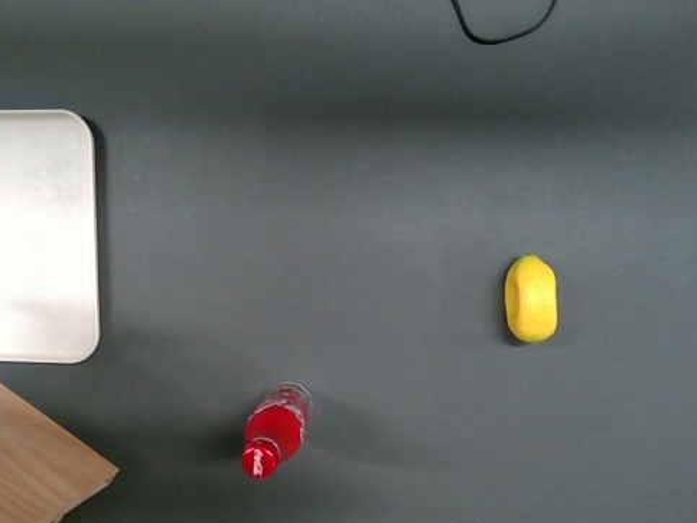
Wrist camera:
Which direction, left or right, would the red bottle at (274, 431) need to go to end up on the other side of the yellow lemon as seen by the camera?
Right

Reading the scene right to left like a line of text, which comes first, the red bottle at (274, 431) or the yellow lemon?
The yellow lemon

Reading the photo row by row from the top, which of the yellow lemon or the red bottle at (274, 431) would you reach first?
The yellow lemon

